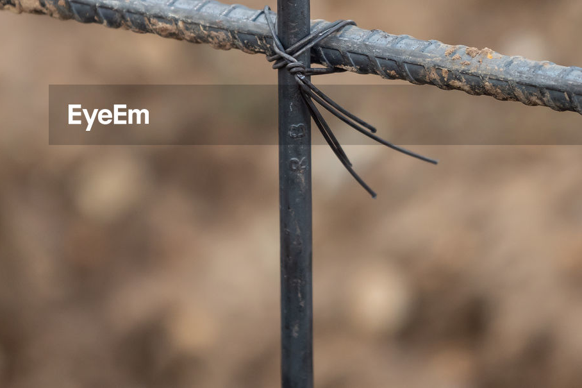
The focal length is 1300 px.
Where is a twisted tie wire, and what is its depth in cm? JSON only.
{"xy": [322, 98], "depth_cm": 42.0}
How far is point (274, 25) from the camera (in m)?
0.420
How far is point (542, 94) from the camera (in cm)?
39.3
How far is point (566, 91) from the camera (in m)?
0.390
